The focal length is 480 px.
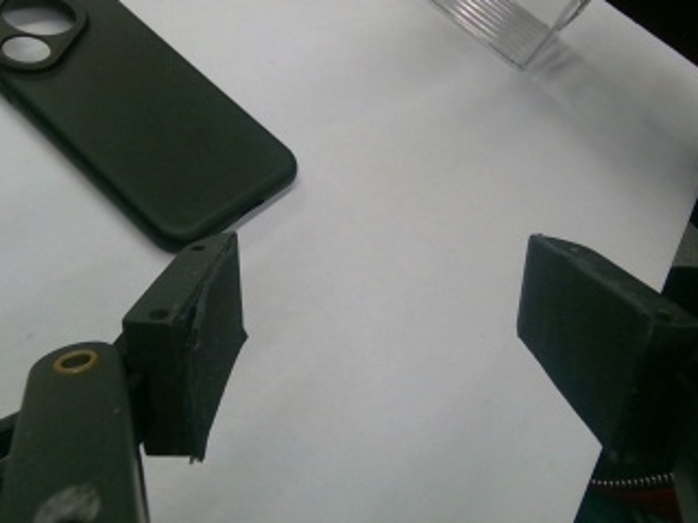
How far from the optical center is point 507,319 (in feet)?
0.749

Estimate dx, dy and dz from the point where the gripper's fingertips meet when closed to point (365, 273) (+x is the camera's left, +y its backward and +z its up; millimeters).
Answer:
(-1, -101, -3)

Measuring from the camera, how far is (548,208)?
28.4 centimetres

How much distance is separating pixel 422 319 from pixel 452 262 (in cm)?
3.9

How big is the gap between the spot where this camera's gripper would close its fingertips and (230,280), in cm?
3.4

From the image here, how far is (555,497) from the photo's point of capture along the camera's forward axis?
0.190 metres

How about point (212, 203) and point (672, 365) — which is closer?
point (672, 365)

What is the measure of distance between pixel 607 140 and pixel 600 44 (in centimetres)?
14.0

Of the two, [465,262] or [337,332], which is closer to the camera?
[337,332]

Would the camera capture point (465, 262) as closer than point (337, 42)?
Yes

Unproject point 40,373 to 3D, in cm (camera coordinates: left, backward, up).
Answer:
(4.5, -6.7, -1.6)

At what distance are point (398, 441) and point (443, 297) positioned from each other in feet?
0.235

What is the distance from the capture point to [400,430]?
0.181m

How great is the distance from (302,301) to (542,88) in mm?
271

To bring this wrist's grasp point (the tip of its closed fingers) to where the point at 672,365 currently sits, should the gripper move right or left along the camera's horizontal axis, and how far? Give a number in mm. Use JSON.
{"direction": "right", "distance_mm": 41}

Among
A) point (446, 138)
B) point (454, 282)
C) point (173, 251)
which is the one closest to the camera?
point (173, 251)

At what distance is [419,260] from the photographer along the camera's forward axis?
8.96 inches

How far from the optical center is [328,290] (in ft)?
0.659

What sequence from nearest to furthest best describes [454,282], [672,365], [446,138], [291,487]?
[672,365] → [291,487] → [454,282] → [446,138]

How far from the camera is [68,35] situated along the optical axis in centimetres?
20.7

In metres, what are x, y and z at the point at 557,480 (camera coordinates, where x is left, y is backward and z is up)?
(-0.085, -0.194, -0.089)

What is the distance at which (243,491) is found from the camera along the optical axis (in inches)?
5.95

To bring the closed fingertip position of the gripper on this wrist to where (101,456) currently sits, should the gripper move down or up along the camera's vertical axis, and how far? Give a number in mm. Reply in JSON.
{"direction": "down", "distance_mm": 20}

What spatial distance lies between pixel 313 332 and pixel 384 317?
34mm

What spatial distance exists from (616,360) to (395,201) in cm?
17.4

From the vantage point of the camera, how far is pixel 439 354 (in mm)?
205

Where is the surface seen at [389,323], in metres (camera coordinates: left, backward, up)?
(-0.017, -0.203, -0.027)
